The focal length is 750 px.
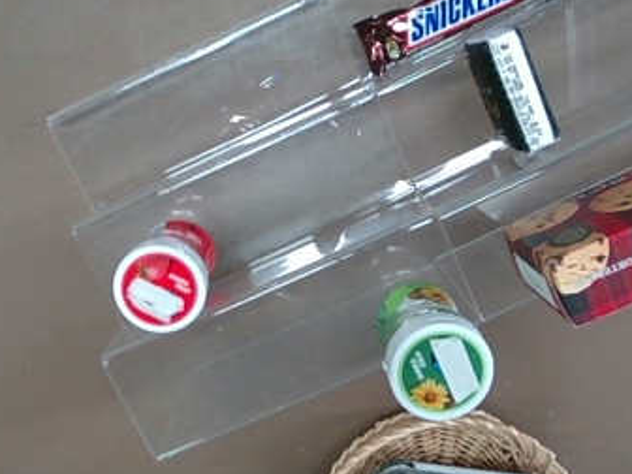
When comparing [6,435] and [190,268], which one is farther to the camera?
[6,435]

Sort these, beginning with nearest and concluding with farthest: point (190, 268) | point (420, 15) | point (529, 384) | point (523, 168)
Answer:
point (190, 268), point (420, 15), point (523, 168), point (529, 384)

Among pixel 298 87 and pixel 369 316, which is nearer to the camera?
pixel 369 316

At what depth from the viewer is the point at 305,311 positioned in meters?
0.575

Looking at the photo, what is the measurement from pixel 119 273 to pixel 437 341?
0.174 meters

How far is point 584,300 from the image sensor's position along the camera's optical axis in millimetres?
373

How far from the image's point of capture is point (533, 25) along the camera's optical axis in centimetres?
55.5

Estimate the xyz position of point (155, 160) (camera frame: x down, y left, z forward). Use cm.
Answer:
(-5.8, 12.2, 56.4)

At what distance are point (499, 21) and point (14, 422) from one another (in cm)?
49.2

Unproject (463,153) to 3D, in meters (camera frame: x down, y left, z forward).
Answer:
(-0.064, -0.113, 0.575)

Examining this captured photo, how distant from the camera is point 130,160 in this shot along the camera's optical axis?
56.4 cm

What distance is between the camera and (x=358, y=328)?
0.496m

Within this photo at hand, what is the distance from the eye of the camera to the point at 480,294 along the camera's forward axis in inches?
19.64

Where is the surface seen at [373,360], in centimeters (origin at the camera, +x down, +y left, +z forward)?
(8.1, -3.7, 49.0)

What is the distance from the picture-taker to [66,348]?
0.605 m

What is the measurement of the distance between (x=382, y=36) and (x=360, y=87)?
85 mm

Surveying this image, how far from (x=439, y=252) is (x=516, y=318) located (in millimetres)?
153

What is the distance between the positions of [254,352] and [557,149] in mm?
256

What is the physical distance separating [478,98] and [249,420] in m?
0.289

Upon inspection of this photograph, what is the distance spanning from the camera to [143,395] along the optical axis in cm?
52.1

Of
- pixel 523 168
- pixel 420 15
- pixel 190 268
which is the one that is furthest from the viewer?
pixel 523 168

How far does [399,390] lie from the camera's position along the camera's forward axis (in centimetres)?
37.3

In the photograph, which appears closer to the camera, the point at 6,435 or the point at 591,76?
the point at 591,76
